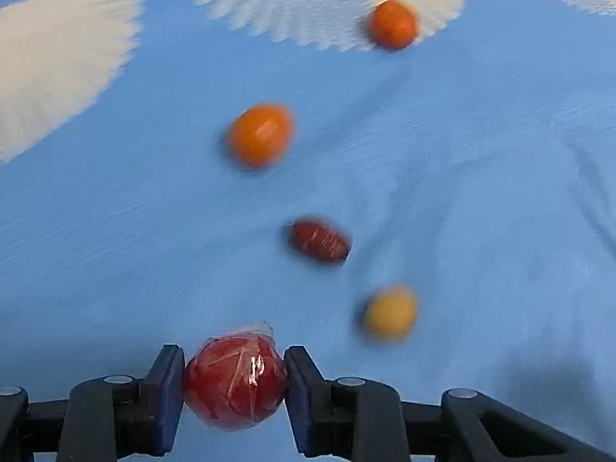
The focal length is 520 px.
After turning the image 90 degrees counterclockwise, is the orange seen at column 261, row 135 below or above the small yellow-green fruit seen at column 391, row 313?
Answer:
below
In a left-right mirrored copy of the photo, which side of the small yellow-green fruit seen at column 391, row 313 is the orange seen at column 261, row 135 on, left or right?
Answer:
right
